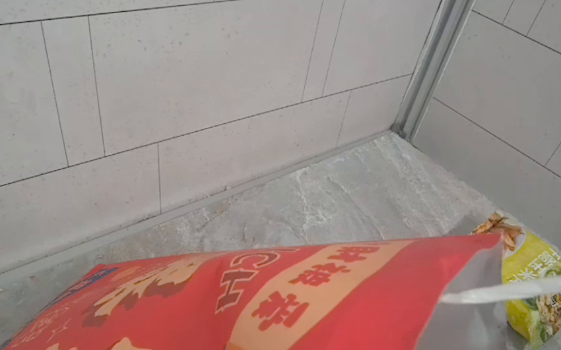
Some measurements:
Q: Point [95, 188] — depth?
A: 0.46 m.
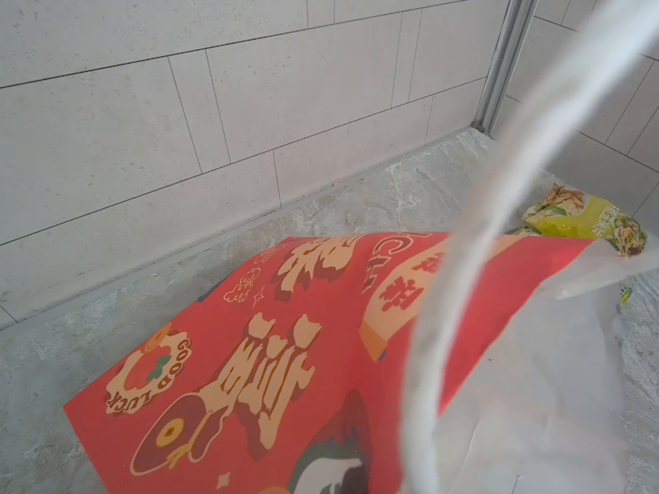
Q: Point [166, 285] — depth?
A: 0.42 m.
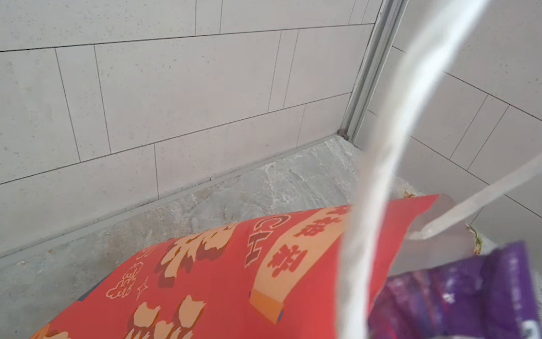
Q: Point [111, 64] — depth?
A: 0.42 m.
